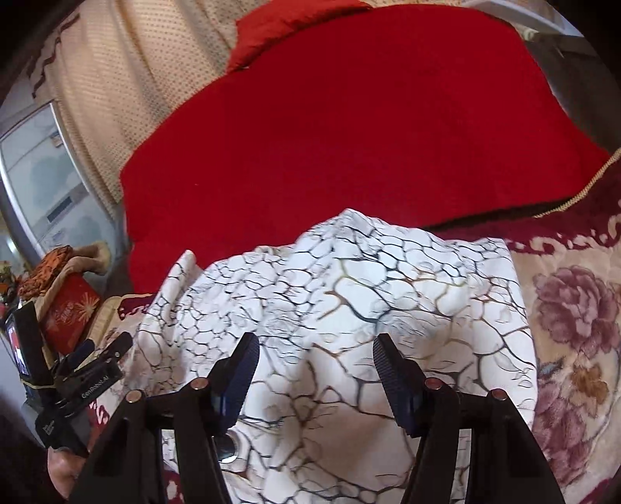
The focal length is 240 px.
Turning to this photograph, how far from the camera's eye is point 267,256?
339mm

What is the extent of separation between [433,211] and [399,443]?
0.356m

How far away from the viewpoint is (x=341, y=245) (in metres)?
0.253

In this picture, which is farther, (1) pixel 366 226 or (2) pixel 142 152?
(2) pixel 142 152

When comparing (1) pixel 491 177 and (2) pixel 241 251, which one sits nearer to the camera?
(1) pixel 491 177

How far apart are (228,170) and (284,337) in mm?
458

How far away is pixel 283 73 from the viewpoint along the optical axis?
409 millimetres

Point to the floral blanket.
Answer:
[574, 330]

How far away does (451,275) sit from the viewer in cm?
19.8

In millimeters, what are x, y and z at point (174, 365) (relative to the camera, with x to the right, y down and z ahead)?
(-168, 114, 243)

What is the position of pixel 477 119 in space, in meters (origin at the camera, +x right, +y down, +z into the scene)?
(0.304, -0.279, 0.293)

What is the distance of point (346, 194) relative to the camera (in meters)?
0.413

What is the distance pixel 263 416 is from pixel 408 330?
120 mm

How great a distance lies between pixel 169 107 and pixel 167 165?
408 millimetres

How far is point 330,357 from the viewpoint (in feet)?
0.552

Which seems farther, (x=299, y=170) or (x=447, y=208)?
(x=299, y=170)

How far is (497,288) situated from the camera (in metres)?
0.166

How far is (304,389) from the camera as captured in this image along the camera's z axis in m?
0.152
